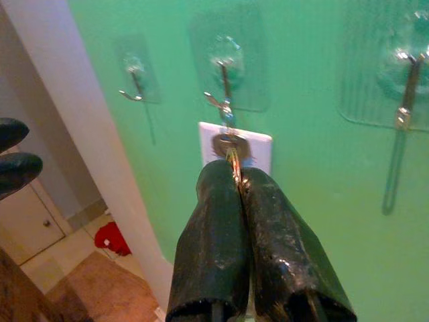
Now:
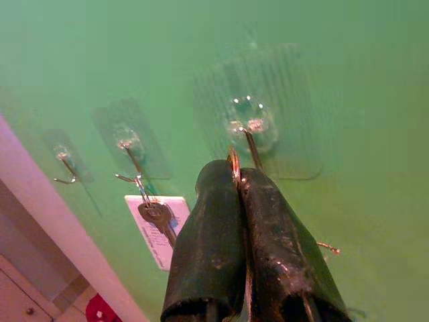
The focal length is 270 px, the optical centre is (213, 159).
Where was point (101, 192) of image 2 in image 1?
[165, 116]
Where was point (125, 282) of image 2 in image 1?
[153, 217]
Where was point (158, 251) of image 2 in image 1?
hidden
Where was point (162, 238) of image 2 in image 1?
hidden
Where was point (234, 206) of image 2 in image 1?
on the gripper
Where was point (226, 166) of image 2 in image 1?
on the gripper
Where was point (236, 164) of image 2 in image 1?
on the gripper
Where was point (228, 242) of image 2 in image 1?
on the gripper
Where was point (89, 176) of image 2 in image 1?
[157, 96]
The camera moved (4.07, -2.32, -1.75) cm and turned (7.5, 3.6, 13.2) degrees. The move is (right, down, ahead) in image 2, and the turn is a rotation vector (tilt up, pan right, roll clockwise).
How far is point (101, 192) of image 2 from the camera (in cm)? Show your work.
Match in image 1: (165, 116)
Lens distortion: small
Without the rotation = (165, 116) rotated by (-7.5, -3.6, -13.2) degrees = (143, 165)
Shift in x = 143 - 101 = 42 px
Pixels from centre = 143 - 213 = -70 px
Depth = (focal length × move right - pixels from centre × move ahead) / shift = (270 × 4.07 - (-70) × (-1.75)) / 42 = (1098.9 - 122.5) / 42 = 976.4 / 42 = 23.2 cm
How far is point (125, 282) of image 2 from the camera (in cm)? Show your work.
Match in image 1: (153, 217)
Lens distortion: small
Without the rotation = (153, 217) rotated by (-7.5, -3.6, -13.2) degrees = (152, 271)
Shift in x = 152 - 125 = 27 px
Pixels from centre = 152 - 213 = -61 px
Depth = (focal length × move right - pixels from centre × move ahead) / shift = (270 × 4.07 - (-61) × (-1.75)) / 27 = (1098.9 - 106.75) / 27 = 992.15 / 27 = 36.7 cm
